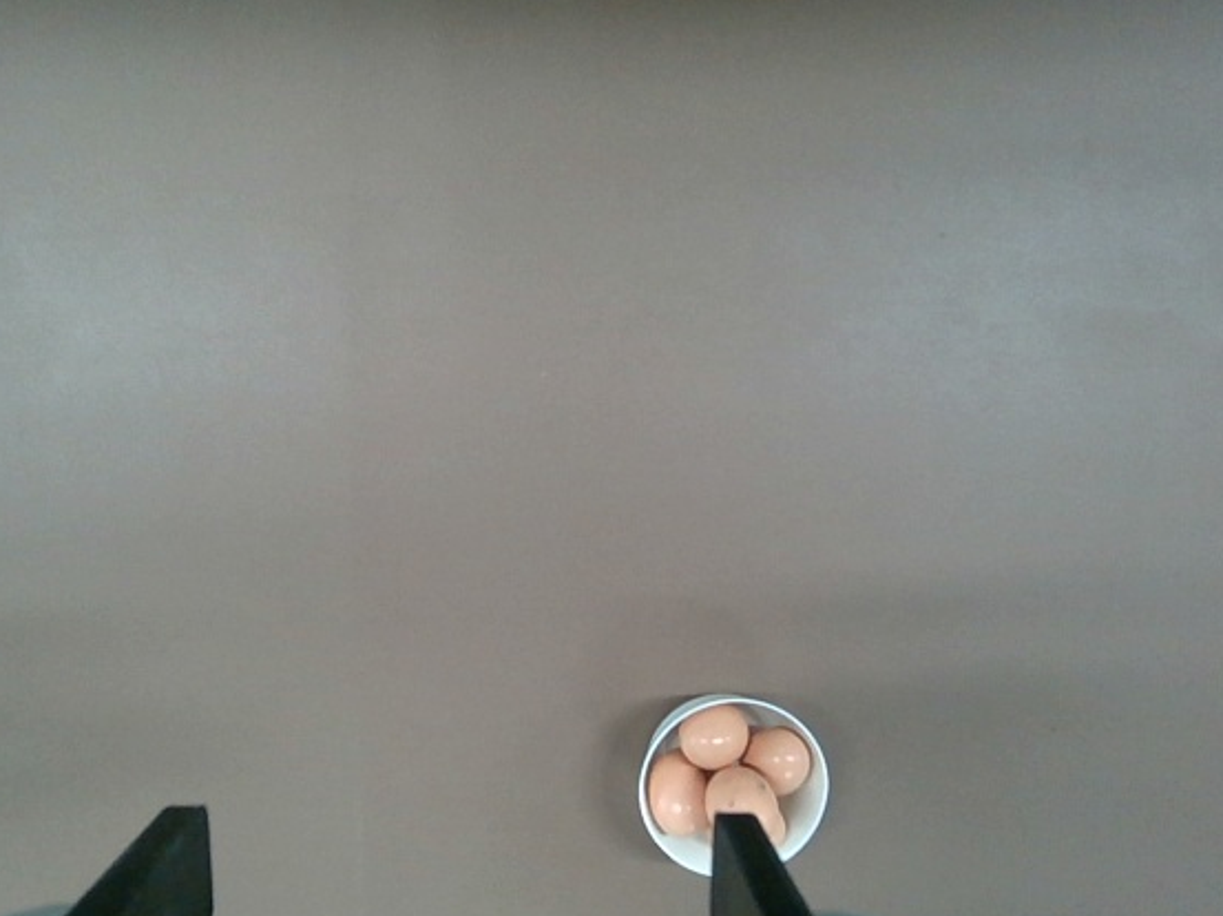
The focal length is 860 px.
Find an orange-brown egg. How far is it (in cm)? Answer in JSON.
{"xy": [675, 782], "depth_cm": 53.5}
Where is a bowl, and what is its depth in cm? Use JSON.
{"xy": [801, 808], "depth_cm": 54.5}
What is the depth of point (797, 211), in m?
0.533
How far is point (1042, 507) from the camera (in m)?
0.556
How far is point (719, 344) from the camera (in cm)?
54.3
